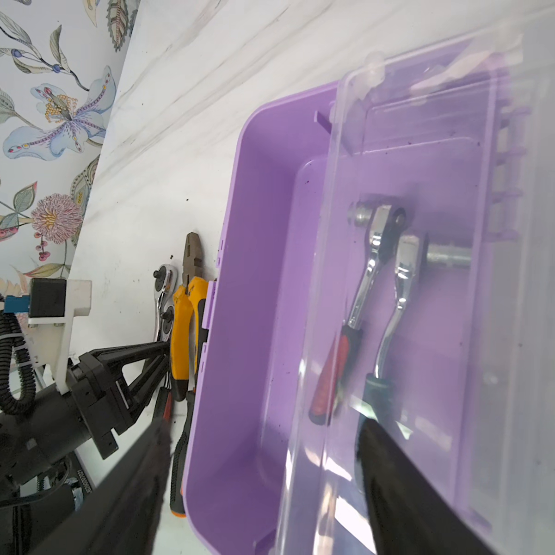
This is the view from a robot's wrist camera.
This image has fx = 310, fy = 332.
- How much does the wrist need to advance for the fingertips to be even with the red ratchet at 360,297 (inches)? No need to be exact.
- It's 4 in.
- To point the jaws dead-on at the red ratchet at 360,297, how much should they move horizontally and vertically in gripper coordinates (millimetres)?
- It's 68 mm to the right and 24 mm down in the gripper's frame.
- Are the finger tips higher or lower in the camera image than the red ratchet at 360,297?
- The finger tips are lower in the camera image.
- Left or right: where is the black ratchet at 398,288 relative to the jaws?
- Right.
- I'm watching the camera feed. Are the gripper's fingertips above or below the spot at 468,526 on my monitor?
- The gripper's fingertips appear above the spot at 468,526 in the photo.
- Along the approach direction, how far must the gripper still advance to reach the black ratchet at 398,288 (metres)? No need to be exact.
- Looks like 0.10 m.
